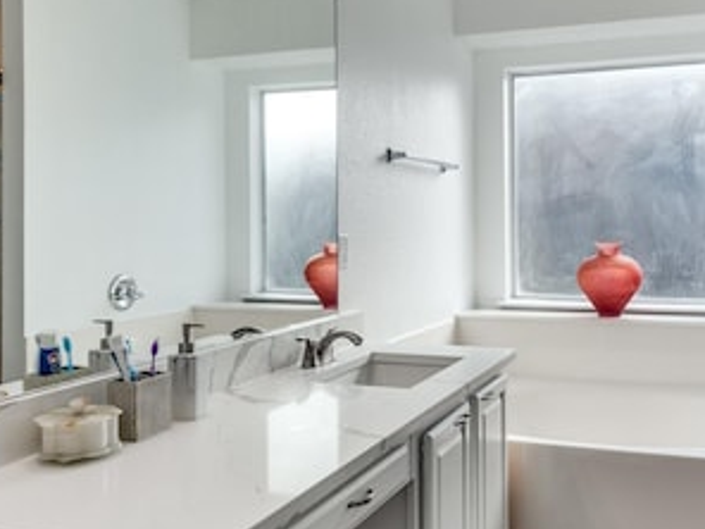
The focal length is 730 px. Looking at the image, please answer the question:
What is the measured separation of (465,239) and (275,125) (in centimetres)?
171

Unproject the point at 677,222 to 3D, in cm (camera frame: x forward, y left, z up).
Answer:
(343, -163, 21)

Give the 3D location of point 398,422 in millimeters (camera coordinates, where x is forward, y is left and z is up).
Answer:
(1544, -105, -330)

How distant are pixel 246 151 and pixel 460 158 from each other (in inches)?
67.4

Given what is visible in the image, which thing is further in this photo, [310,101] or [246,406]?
[310,101]

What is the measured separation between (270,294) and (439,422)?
2.18 feet

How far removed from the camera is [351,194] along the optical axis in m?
2.49

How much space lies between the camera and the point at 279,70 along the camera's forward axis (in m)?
2.20

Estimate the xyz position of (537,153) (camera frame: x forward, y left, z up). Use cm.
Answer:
(373, -99, 59)

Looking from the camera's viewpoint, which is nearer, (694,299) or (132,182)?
(132,182)

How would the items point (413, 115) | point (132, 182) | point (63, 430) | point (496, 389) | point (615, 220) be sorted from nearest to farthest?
point (63, 430), point (132, 182), point (496, 389), point (413, 115), point (615, 220)

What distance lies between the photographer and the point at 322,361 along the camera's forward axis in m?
2.18

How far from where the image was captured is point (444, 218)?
11.1ft

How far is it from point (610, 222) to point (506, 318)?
0.75 metres

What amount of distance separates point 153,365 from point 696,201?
2.79m

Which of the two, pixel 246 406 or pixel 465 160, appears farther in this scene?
pixel 465 160

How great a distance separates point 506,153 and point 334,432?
2.56m

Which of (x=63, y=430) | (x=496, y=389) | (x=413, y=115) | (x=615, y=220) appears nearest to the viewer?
(x=63, y=430)

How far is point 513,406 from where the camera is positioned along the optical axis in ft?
10.4

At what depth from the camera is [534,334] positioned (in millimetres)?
3451

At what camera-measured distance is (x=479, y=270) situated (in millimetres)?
3800

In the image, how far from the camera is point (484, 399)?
2.04m

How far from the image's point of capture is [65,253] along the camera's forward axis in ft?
5.03
